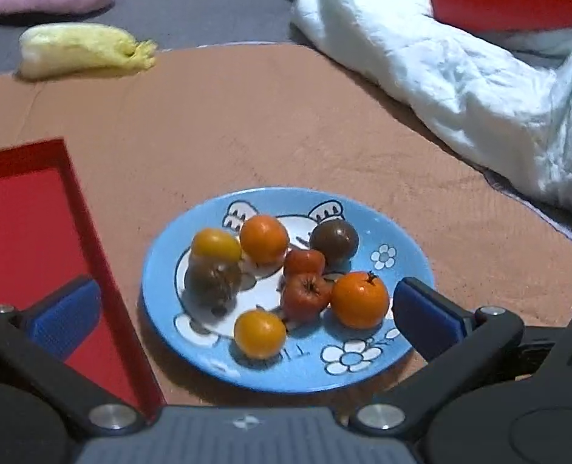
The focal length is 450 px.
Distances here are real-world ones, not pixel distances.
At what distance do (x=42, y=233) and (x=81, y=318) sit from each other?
0.265 meters

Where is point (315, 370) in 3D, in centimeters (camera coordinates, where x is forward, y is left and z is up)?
(27.7, -1.9, -8.7)

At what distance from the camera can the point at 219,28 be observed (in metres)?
0.821

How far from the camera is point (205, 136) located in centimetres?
48.8

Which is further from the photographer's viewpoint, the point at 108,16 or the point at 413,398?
the point at 108,16

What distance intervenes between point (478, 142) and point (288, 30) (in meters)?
0.529

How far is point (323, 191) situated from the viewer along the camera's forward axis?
1.285 feet

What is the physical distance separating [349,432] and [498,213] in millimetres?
422

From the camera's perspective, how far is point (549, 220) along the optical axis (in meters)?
0.412

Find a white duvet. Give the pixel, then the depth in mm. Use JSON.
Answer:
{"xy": [522, 87], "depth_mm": 462}

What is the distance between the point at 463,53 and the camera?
51.8cm

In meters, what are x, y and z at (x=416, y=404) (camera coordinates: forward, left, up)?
(0.066, -0.021, -0.028)

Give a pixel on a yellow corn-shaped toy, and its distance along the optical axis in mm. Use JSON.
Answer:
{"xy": [79, 53], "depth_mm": 569}

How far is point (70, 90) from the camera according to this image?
0.551 m

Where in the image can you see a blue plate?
(394, 359)

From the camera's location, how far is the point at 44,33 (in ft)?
1.823

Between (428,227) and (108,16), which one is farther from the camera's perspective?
(108,16)

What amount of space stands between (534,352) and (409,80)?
51.4 cm

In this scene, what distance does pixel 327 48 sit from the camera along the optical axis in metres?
0.714

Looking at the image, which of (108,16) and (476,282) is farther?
(108,16)
